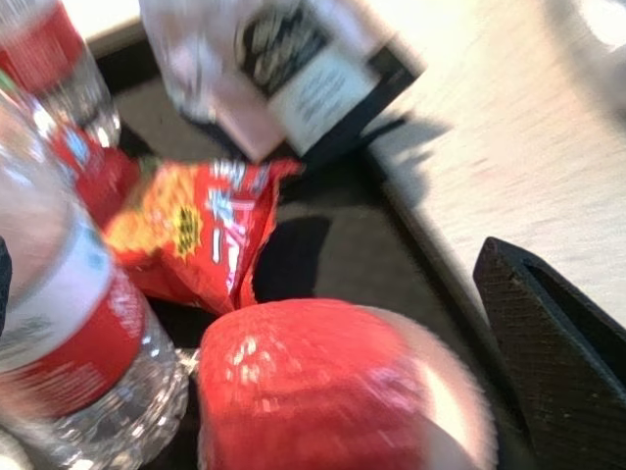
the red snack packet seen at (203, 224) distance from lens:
0.273 m
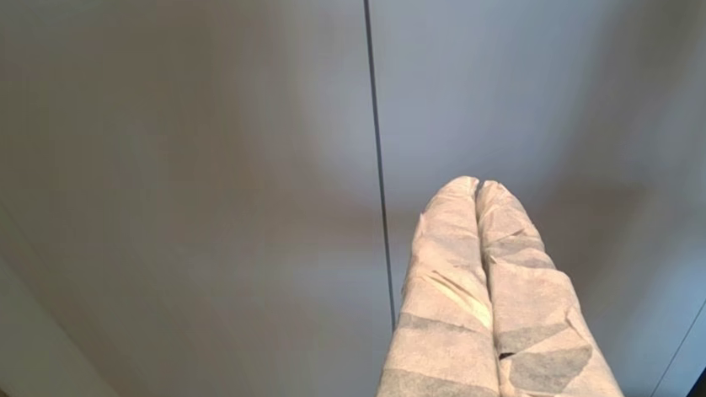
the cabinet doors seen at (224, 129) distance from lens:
0.634 m
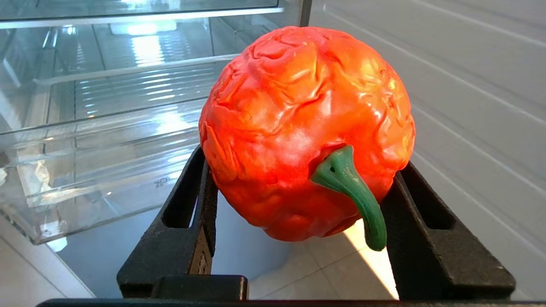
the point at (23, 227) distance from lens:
0.305 m
